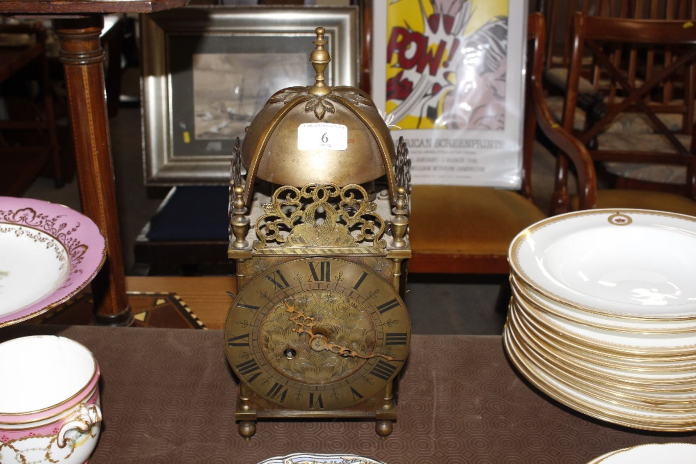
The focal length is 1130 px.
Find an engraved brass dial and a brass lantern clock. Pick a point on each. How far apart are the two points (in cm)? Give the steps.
Engraved brass dial: at (317, 334), depth ≈ 113.9 cm
Brass lantern clock: at (319, 259), depth ≈ 111.3 cm
Difference across the image ≈ 7.6 cm
Depth difference = 113.9 − 111.3 = 2.6 cm
Total distance = √(difference across the image² + depth difference²) = √(7.6² + 2.6²) = 8.0 cm
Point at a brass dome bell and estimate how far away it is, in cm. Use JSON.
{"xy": [318, 108], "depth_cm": 112.1}
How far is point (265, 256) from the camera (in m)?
1.11
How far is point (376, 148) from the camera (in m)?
1.14
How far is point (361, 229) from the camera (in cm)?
111.9
